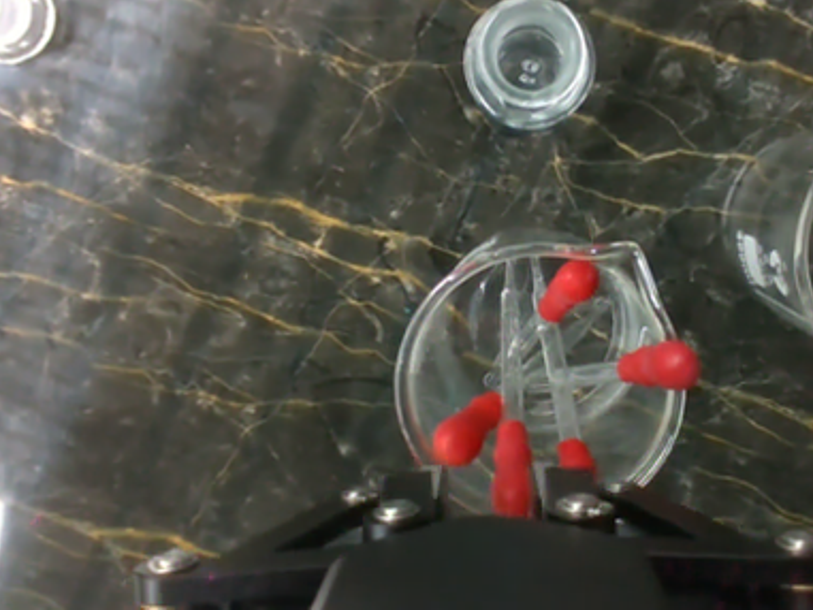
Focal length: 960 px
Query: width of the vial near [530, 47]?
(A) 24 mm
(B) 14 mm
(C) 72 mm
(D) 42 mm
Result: D
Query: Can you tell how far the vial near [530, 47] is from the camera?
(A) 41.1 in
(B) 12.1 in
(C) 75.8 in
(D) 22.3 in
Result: B
